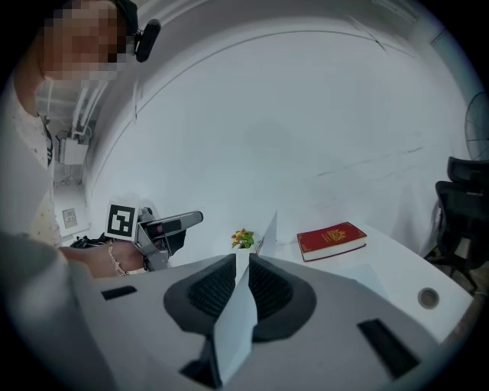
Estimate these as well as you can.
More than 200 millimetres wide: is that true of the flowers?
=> no
